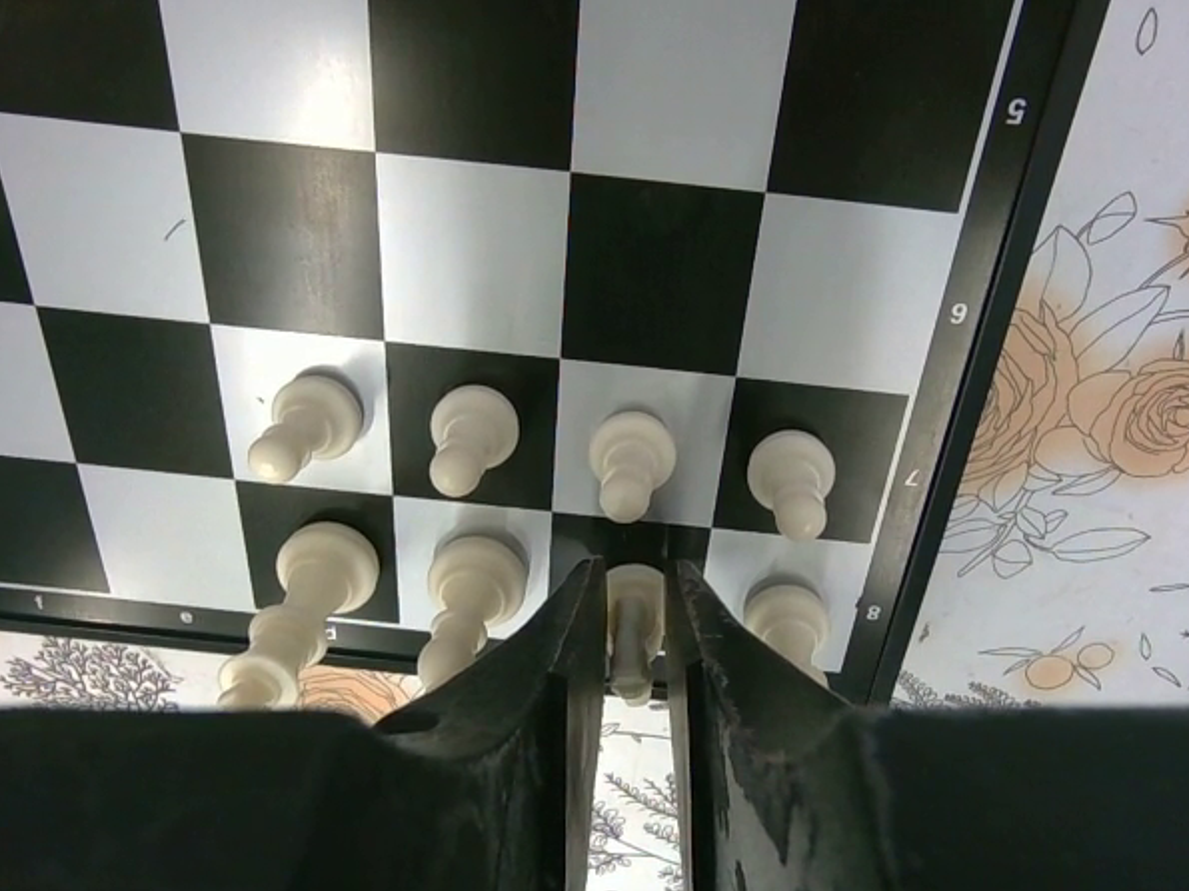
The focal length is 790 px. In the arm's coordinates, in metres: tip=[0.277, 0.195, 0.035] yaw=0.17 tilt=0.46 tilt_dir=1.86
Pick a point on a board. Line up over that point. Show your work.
Board: at (722, 216)
Spot straight below the gripper: (632, 571)
Gap right in the picture ≈ 0.016 m
Gap up in the picture ≈ 0.065 m
Picture right, in the arm's axes = (cos(yaw), sin(yaw)) = (cos(0.17), sin(0.17)) = (0.986, 0.169)
Picture up, in the arm's axes = (-sin(yaw), cos(yaw)) = (-0.169, 0.986)
Move = gap right × picture right + gap up × picture up = 0.016 × (0.986, 0.169) + 0.065 × (-0.169, 0.986) = (0.005, 0.067) m
New position = tip + move = (0.277, 0.195) + (0.005, 0.067) = (0.282, 0.262) m
Length of the move = √(0.005² + 0.067²) = 0.067 m
Already lined up (within 0.02 m)? 0.067 ≥ 0.02, so no
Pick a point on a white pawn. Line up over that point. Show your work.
White pawn: at (788, 466)
Spot straight below the gripper: (632, 571)
Gap right in the picture ≈ 0.028 m
Gap up in the picture ≈ 0.024 m
Picture right, in the arm's axes = (cos(yaw), sin(yaw)) = (cos(0.17), sin(0.17)) = (0.986, 0.169)
Picture up, in the arm's axes = (-sin(yaw), cos(yaw)) = (-0.169, 0.986)
Move = gap right × picture right + gap up × picture up = 0.028 × (0.986, 0.169) + 0.024 × (-0.169, 0.986) = (0.024, 0.028) m
New position = tip + move = (0.277, 0.195) + (0.024, 0.028) = (0.301, 0.223) m
Length of the move = √(0.024² + 0.028²) = 0.037 m
Already lined up (within 0.02 m)? 0.037 ≥ 0.02, so no
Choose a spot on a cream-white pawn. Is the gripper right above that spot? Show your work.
Cream-white pawn: at (318, 416)
Spot straight below the gripper: (632, 571)
Gap right in the picture ≈ -0.054 m
Gap up in the picture ≈ 0.034 m
Picture right, in the arm's axes = (cos(yaw), sin(yaw)) = (cos(0.17), sin(0.17)) = (0.986, 0.169)
Picture up, in the arm's axes = (-sin(yaw), cos(yaw)) = (-0.169, 0.986)
Move = gap right × picture right + gap up × picture up = -0.054 × (0.986, 0.169) + 0.034 × (-0.169, 0.986) = (-0.059, 0.024) m
New position = tip + move = (0.277, 0.195) + (-0.059, 0.024) = (0.218, 0.219) m
Length of the move = √((-0.059)² + 0.024²) = 0.064 m
Lined up (within 0.02 m)? 0.064 ≥ 0.02, so no
